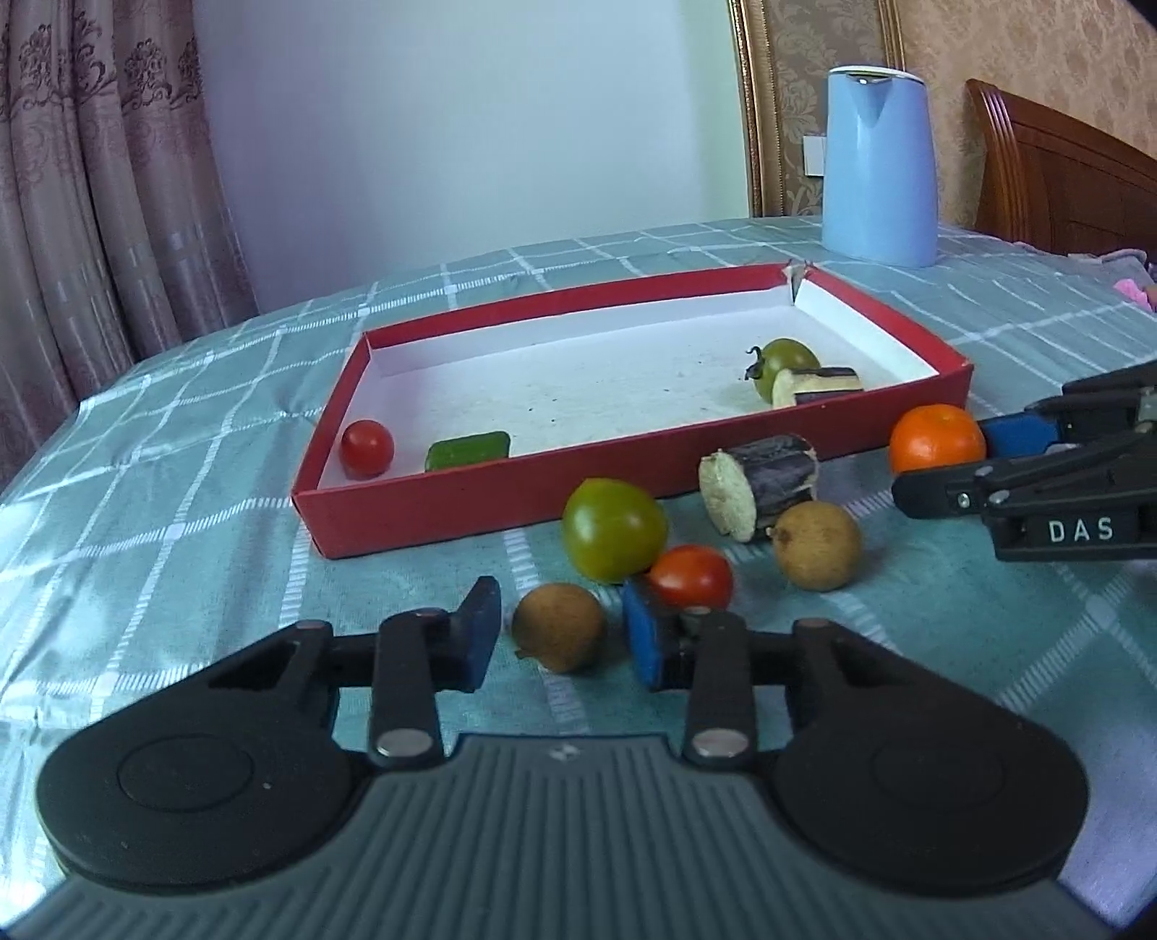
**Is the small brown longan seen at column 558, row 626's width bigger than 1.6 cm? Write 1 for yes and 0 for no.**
1

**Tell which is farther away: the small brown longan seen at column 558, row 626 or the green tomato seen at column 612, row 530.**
the green tomato

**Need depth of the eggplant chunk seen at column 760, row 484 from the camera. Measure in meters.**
approx. 0.168 m

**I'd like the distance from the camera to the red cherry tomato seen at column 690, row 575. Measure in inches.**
approx. 5.9 in

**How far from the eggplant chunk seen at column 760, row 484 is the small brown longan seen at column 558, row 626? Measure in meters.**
approx. 0.080 m

